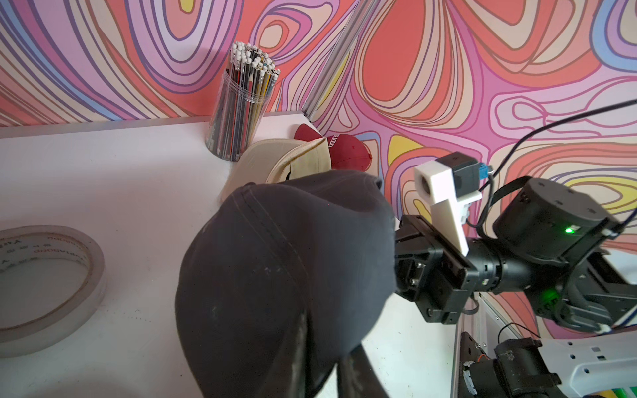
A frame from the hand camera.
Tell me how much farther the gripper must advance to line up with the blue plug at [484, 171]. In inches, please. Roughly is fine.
Around 5in to go.

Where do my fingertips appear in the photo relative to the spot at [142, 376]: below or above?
The fingertips appear above the spot at [142, 376] in the photo.

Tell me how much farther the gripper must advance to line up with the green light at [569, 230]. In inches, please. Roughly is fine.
Around 4in to go.

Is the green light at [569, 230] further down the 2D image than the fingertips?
No.

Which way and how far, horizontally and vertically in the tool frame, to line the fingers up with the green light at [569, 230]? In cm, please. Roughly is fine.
You'd move 22cm to the right and 3cm down.

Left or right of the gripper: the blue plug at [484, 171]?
Right!

